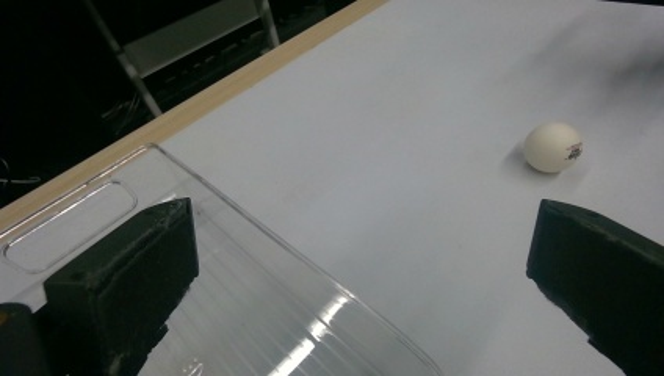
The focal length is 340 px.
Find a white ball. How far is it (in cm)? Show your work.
Position in the image: (555, 144)
Endpoints: (553, 122), (553, 171)
Span in the image = 171 - 122 = 49 px
Real span: about 3.9 cm
Depth = focal length * real span / span in the image = 340 * 3.9 / 49 = 27.1 cm
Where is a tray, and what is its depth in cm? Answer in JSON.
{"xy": [268, 320], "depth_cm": 23.7}
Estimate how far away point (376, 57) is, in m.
0.461
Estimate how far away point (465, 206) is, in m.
0.279
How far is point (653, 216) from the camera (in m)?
0.246
